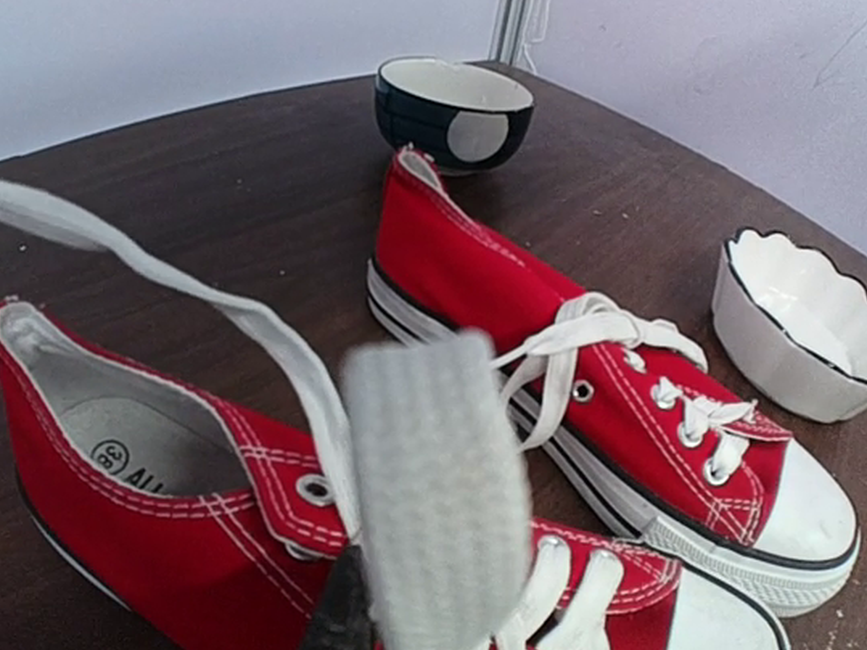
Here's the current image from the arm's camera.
Out of the shoe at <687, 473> and the bowl at <809, 333>, which is closer to where the gripper's fingertips are?
=> shoe
Look at the bowl at <809, 333>. Is the white rubber toe cap at <813, 522> farther from the camera than that, or closer?
=> closer
Would the gripper have to move left to line up with the white rubber toe cap at <813, 522>? Yes or no?
=> no
